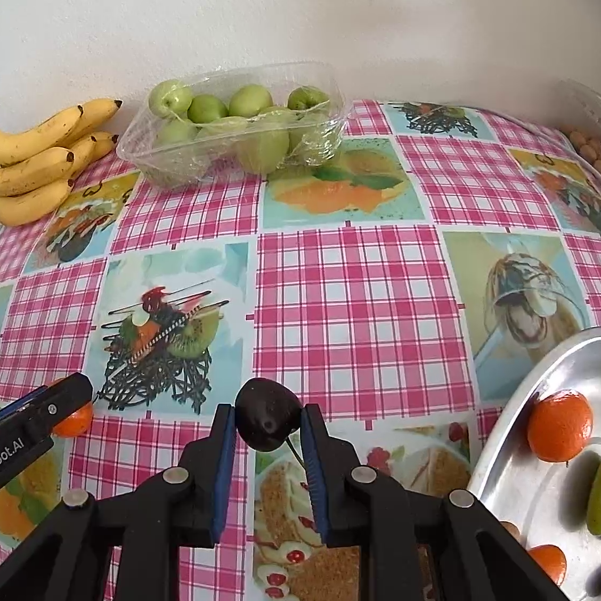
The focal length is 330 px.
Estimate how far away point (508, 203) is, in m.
0.19
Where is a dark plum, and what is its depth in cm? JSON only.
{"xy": [266, 421], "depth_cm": 11.6}
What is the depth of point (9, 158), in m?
0.25
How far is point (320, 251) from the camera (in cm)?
20.4
